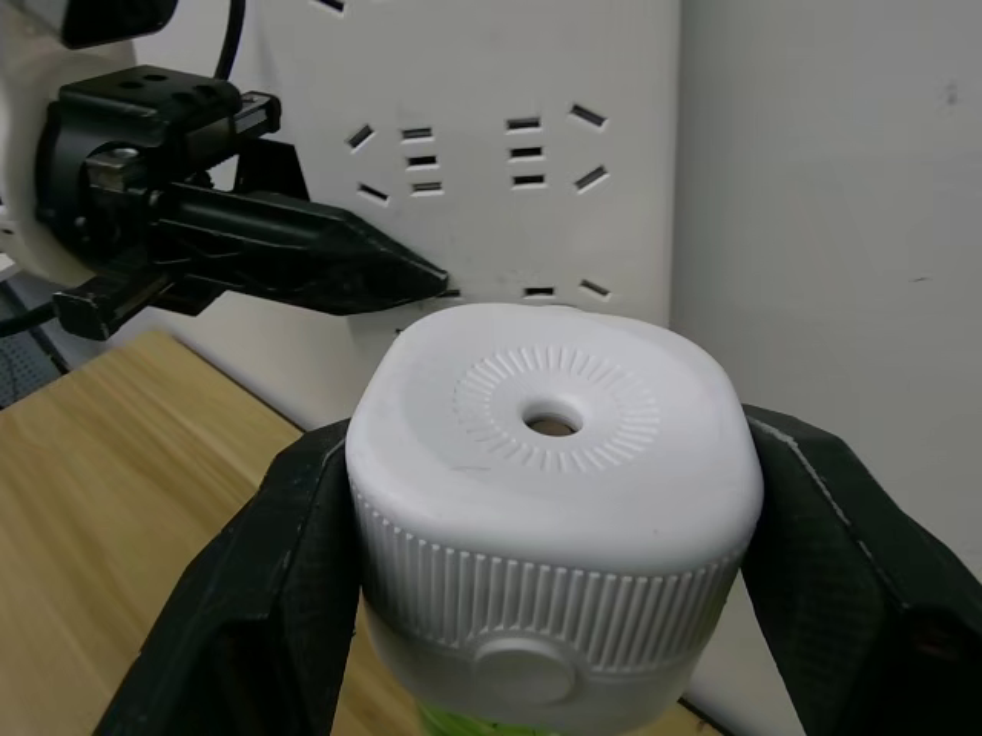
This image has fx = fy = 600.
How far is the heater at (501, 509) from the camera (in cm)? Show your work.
Real size ≈ 4.9 cm
Edges: (350, 483), (745, 552)
Apparent size = √((745 − 350)² + (552 − 483)²) = 401 px
Depth = focal length × real size ÷ apparent size = 600 × 4.9 ÷ 401 = 7.3 cm
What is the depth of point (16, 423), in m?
0.508
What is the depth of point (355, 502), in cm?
7.8
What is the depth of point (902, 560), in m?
0.061
